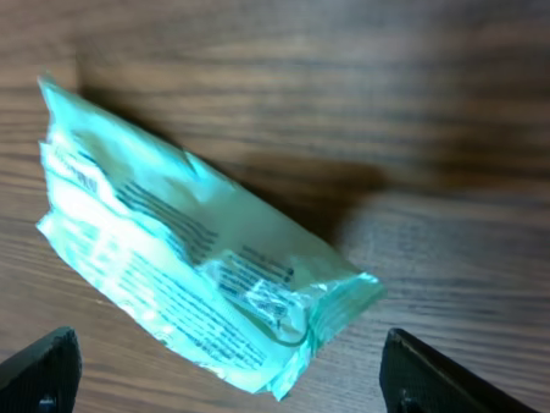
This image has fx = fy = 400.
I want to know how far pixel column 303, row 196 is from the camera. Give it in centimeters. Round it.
~13cm.

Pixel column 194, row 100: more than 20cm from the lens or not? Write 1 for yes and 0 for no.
0

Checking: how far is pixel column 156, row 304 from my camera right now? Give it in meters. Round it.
~0.13m.

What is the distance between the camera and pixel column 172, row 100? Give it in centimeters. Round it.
~13cm.

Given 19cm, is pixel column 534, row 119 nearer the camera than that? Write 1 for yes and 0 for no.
1

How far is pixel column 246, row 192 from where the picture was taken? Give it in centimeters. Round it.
~13cm.

